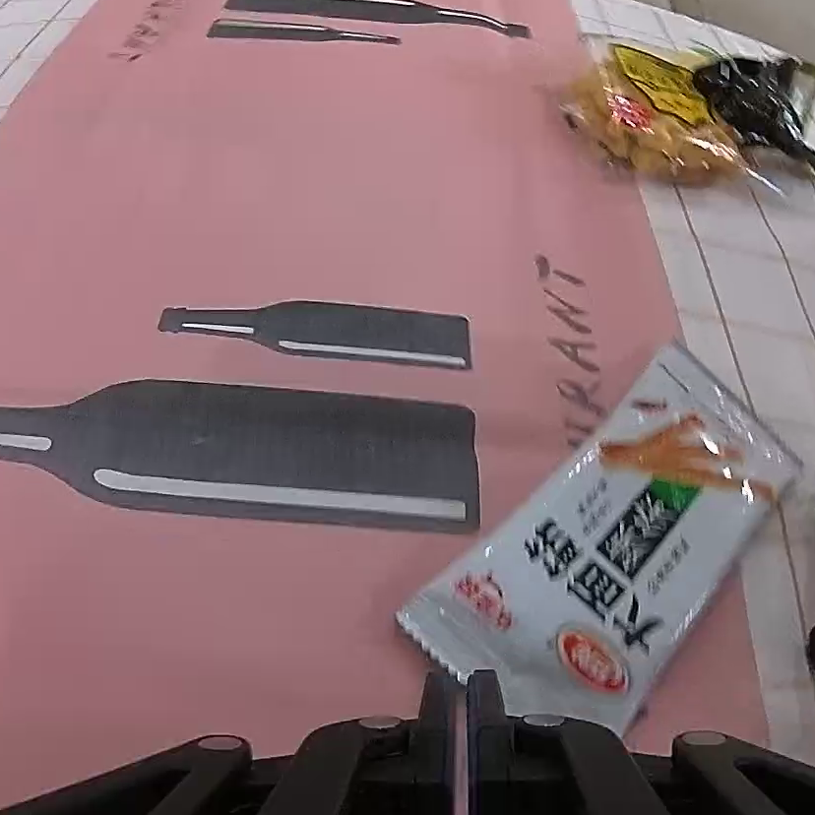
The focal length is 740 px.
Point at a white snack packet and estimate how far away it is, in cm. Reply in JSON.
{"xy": [583, 593], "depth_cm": 19.1}
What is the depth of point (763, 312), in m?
0.283
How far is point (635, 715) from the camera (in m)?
0.188
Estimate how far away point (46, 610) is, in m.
0.164
